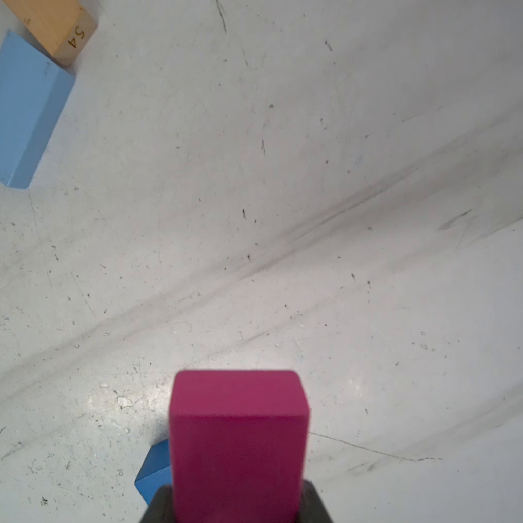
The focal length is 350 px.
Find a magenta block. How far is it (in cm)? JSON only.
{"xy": [239, 414], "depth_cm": 6.6}
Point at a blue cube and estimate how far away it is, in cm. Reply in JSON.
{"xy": [157, 471], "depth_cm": 19.5}
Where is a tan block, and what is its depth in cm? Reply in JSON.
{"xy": [61, 25], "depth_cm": 17.3}
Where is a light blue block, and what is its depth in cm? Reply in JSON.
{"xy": [27, 89], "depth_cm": 17.8}
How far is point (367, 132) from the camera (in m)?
0.197
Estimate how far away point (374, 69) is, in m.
0.192
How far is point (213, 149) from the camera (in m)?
0.199
